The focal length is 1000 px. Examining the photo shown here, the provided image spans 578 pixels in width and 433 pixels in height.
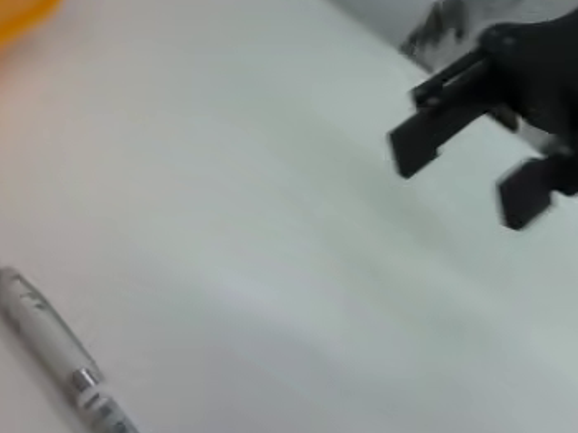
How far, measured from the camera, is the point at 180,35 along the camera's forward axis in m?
0.543

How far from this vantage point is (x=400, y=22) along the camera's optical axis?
75.7 cm

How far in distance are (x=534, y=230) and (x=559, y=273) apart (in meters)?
0.037

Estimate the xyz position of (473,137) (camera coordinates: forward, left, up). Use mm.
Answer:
(673, -123, 53)

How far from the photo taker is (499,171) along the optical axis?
0.656 m

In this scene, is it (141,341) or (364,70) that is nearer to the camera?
(141,341)

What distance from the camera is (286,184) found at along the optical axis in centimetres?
49.0

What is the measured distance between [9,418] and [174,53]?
0.883ft

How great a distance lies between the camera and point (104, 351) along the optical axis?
340 mm

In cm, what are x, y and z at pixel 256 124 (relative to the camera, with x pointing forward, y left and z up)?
(51.7, 1.7, 4.7)

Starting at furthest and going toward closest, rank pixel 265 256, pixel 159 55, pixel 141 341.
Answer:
pixel 159 55
pixel 265 256
pixel 141 341

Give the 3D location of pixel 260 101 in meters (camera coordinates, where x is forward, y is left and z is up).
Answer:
(0.538, 0.015, 0.062)

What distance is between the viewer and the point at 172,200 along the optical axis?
42.6 cm

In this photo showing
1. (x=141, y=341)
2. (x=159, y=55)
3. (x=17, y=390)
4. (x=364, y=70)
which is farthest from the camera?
(x=364, y=70)

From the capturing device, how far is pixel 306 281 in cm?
43.9

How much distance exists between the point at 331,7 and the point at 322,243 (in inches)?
11.16

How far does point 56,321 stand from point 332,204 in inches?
8.03

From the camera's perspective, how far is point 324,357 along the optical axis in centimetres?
40.6

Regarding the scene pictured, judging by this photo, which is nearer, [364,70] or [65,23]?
[65,23]

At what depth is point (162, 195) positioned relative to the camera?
42.5 cm

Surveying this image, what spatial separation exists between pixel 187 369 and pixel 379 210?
0.195m

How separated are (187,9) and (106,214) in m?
0.214

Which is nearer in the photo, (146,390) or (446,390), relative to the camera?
(146,390)
